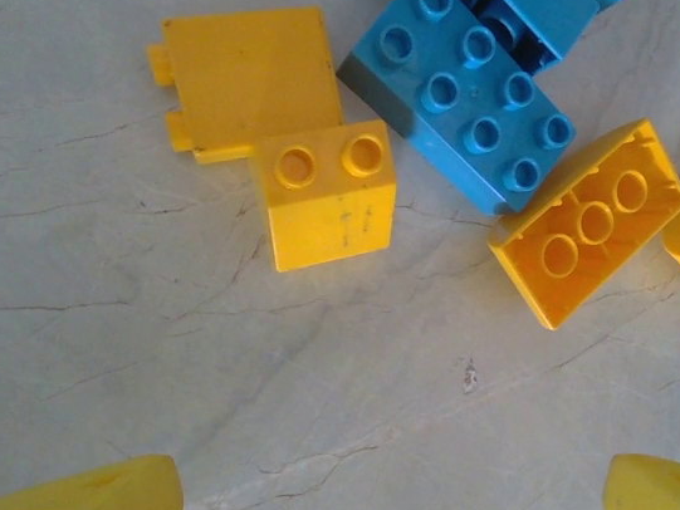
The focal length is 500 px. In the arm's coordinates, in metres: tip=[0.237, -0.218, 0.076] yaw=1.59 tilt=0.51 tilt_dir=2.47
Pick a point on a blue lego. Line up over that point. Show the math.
Blue lego: pixel (427, 67)
Going straight down, the gripper lands at: (324, 399)
Gap right in the image ≈ 0.024 m
Gap up in the image ≈ 0.093 m
Image right, in the arm's axes = (cos(yaw), sin(yaw)) = (cos(1.59), sin(1.59)) = (-0.019, 1.000)
Image up, in the arm's axes = (-sin(yaw), cos(yaw)) = (-1.000, -0.019)
Move = gap right × image right + gap up × image up = 0.024 × (-0.019, 1.000) + 0.093 × (-1.000, -0.019) = (-0.093, 0.022) m
Target = tip + move = (0.237, -0.218) + (-0.093, 0.022) = (0.144, -0.196) m
Length of the move = √((-0.093)² + 0.022²) = 0.096 m
Lined up before the move (within 0.02 m)? 0.096 ≥ 0.02, so no
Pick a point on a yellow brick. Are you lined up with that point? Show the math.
Yellow brick: pixel (324, 180)
Going straight down, the gripper lands at: (324, 399)
Gap right in the image ≈ -0.006 m
Gap up in the image ≈ 0.060 m
Image right, in the arm's axes = (cos(yaw), sin(yaw)) = (cos(1.59), sin(1.59)) = (-0.019, 1.000)
Image up, in the arm's axes = (-sin(yaw), cos(yaw)) = (-1.000, -0.019)
Move = gap right × image right + gap up × image up = -0.006 × (-0.019, 1.000) + 0.060 × (-1.000, -0.019) = (-0.060, -0.007) m
Target = tip + move = (0.237, -0.218) + (-0.060, -0.007) = (0.177, -0.225) m
Length of the move = √((-0.060)² + (-0.007)²) = 0.060 m
Lined up (within 0.02 m)? 0.060 ≥ 0.02, so no
